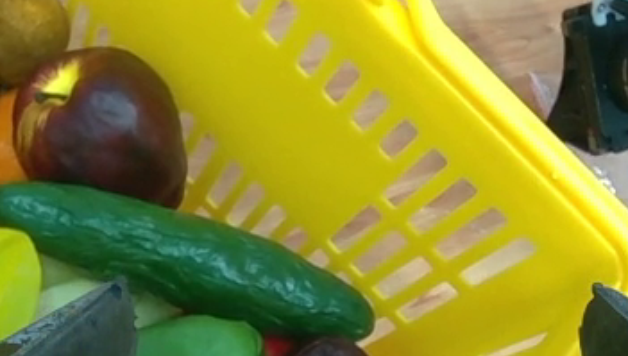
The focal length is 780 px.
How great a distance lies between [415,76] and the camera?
0.272m

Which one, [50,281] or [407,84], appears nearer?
[407,84]

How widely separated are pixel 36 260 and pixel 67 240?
1.7 centimetres

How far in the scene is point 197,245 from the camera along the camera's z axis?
31.9 centimetres

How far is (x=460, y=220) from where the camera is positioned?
29.1 cm

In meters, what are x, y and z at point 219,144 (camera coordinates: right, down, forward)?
(-0.044, -0.016, 0.368)

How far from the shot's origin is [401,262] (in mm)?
322

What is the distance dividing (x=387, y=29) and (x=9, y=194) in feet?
0.512

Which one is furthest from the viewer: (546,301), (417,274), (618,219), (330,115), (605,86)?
(605,86)

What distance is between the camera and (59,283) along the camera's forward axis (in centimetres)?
32.6

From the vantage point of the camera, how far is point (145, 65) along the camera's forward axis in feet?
1.153

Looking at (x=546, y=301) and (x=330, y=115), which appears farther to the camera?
(x=330, y=115)

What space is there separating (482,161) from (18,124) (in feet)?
0.642

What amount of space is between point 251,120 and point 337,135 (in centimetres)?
4.9

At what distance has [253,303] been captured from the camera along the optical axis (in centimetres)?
32.0

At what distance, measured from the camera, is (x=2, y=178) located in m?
0.366

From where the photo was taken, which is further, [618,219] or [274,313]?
[274,313]

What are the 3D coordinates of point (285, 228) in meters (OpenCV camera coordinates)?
(-0.013, 0.024, 0.367)

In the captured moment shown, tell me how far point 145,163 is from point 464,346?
0.505ft

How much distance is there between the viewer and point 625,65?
1.554 feet

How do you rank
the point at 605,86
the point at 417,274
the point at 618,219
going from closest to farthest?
1. the point at 618,219
2. the point at 417,274
3. the point at 605,86

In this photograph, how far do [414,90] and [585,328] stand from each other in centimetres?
14.8

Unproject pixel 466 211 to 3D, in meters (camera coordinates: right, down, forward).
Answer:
(0.057, 0.013, 0.287)
